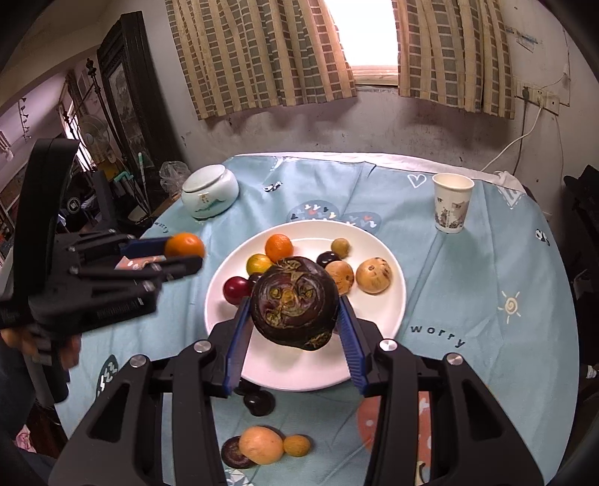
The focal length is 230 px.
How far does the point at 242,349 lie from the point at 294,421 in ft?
0.566

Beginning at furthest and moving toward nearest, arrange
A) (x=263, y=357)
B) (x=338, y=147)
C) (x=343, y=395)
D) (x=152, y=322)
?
(x=338, y=147)
(x=152, y=322)
(x=263, y=357)
(x=343, y=395)

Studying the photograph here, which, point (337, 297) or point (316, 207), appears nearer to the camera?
point (337, 297)

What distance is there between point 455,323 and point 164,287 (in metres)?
0.452

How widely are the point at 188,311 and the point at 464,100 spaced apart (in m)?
0.922

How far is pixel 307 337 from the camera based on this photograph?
0.322 ft

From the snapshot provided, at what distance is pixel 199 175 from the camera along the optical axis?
46.6 centimetres

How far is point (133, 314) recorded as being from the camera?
0.326 ft

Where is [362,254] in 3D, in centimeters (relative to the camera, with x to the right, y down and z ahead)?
(9.3, 1.4, 31.5)

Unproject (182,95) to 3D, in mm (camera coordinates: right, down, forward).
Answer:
(-729, -950, 1104)

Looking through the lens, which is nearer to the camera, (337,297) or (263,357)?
(337,297)

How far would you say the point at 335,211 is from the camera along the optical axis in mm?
411

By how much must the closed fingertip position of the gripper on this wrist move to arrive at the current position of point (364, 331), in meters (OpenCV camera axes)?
(0.026, -0.002, -0.045)

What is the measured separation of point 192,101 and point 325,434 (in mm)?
1443

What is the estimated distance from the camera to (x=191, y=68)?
0.876 m

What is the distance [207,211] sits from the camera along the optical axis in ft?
1.521

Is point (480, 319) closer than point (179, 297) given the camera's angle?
Yes

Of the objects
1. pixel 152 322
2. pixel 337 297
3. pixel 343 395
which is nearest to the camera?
pixel 337 297

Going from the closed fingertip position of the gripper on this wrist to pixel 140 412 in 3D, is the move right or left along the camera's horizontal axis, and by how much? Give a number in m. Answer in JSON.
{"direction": "left", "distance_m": 0.044}

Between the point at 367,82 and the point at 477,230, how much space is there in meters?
0.767

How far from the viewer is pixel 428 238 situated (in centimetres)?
31.7

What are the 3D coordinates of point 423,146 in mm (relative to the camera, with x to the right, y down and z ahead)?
(550, -425, 824)

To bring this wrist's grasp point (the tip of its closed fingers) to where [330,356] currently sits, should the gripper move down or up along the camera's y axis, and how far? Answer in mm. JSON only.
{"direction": "down", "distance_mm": 86}

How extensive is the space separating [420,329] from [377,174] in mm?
345

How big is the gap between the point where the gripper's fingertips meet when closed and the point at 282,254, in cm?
19.5

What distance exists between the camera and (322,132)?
39.21 inches

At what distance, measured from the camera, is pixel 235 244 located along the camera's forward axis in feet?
1.320
